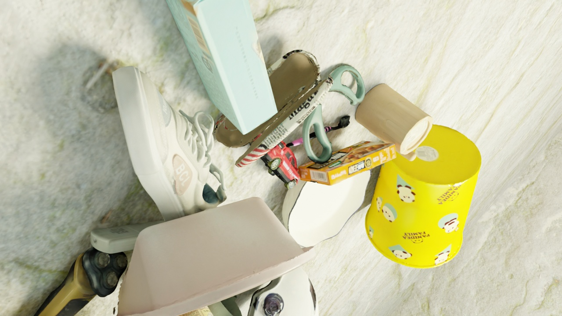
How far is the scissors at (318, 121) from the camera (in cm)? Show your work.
Edge pixels: (355, 69), (308, 157)
Real size parallel to the image plane: about 14.8 cm
Size in pixels = sqrt((355 - 308)^2 + (157 - 69)^2) = 100 px
Focal length: about 400 px
Distance = focal length * real size / size in pixels = 400 * 14.8 / 100 = 59.2 cm
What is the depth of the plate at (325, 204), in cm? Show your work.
Edge pixels: (283, 201), (363, 201)
Real size parallel to the image plane: about 15.3 cm
Size in pixels = 363 - 283 = 80 px
Distance = focal length * real size / size in pixels = 400 * 15.3 / 80 = 76.5 cm
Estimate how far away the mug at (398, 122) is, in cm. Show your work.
Edge pixels: (364, 96), (424, 140)
Real size parallel to the image plane: about 13.1 cm
Size in pixels = sqrt((424 - 364)^2 + (140 - 96)^2) = 74 px
Distance = focal length * real size / size in pixels = 400 * 13.1 / 74 = 70.8 cm
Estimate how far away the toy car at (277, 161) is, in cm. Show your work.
Edge pixels: (269, 150), (295, 184)
Real size parallel to the image plane: about 6.5 cm
Size in pixels = sqrt((295 - 269)^2 + (184 - 150)^2) = 43 px
Distance = focal length * real size / size in pixels = 400 * 6.5 / 43 = 60.5 cm
